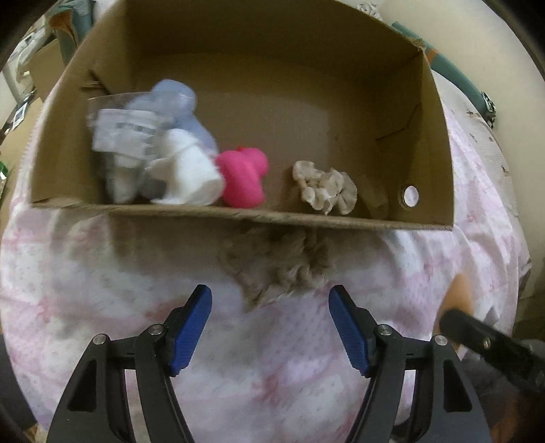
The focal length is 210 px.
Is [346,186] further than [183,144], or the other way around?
[346,186]

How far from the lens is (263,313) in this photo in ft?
0.47

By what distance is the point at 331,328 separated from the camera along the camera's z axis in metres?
0.15

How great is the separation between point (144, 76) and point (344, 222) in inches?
9.24

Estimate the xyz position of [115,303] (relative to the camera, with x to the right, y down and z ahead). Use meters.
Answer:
(-0.111, 0.052, 0.115)

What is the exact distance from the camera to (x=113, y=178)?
0.11 metres

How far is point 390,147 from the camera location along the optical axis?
0.18 metres

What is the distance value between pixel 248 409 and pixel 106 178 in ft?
0.64

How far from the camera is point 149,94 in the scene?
10.6cm

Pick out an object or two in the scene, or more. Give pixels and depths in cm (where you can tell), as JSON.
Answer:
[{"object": "cardboard box", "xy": [438, 112]}, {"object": "cream scrunchie", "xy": [325, 191], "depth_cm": 16.1}, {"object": "white sock", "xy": [186, 174], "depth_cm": 9.5}, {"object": "grey lace scrunchie", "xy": [278, 266]}, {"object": "pink sponge", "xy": [244, 177], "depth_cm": 13.7}]

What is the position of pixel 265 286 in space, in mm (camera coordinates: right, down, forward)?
(-3, 38, 142)

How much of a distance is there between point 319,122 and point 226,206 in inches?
5.00

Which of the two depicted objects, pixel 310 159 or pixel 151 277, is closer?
pixel 151 277

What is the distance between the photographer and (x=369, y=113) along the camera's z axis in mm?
200

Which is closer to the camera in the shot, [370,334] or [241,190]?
[370,334]

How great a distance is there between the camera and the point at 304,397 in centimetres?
11.9

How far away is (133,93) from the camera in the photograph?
0.10m

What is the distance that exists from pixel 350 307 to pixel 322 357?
0.250 feet
